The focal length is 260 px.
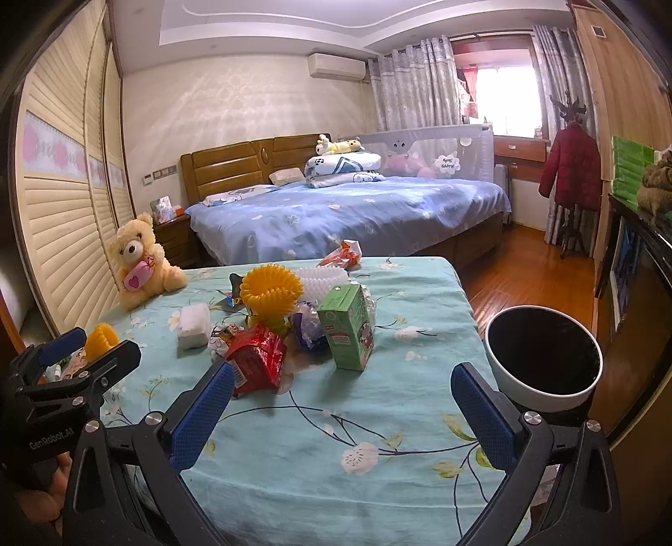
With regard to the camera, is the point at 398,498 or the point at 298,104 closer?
the point at 398,498

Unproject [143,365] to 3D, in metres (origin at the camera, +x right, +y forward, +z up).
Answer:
(-0.304, 0.298, -0.118)

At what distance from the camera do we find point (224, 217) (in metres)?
1.060

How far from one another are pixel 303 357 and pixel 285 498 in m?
0.173

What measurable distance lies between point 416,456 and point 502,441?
14.4 centimetres

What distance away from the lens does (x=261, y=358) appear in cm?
24.6

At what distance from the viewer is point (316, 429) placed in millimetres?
211

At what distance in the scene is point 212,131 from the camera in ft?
6.406

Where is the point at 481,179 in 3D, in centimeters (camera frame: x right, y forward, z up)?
(105.7, 162.7, 82.1)

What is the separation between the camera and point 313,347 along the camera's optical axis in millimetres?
301

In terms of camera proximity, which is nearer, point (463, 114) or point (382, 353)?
point (382, 353)

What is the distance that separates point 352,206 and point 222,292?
525mm

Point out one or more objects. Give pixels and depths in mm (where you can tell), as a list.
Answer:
- green carton [347, 326]: 250 mm
- white waste bin [546, 391]

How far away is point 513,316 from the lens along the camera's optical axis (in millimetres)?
352

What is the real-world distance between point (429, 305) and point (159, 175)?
2.533 meters

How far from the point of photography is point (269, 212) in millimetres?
806

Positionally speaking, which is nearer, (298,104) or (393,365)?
(393,365)

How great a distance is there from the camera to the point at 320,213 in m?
0.777
